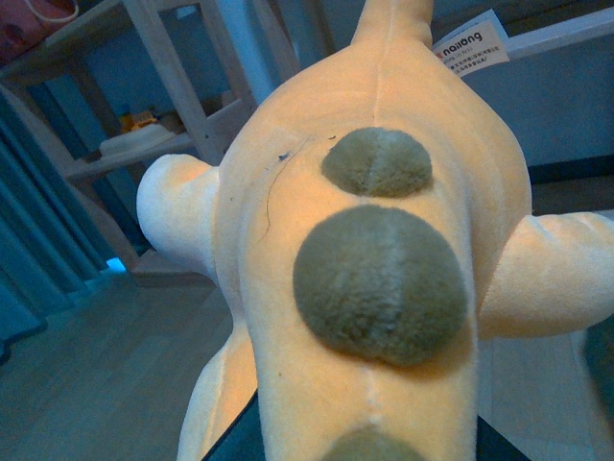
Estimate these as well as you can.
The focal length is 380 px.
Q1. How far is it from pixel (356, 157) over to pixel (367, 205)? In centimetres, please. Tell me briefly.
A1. roughly 1.0 centimeters

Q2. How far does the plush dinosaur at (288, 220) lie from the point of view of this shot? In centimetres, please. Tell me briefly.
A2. Roughly 6.9 centimeters.

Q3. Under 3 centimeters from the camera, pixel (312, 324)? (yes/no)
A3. no

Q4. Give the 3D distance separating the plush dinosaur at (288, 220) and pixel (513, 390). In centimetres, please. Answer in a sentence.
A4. I'd say 76.2 centimeters.

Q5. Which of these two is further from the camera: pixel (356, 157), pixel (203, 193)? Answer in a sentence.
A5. It would be pixel (203, 193).

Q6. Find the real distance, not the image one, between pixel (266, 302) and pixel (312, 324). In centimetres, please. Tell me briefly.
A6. About 1.0 centimeters, straight-line.

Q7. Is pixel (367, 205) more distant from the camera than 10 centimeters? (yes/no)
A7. no

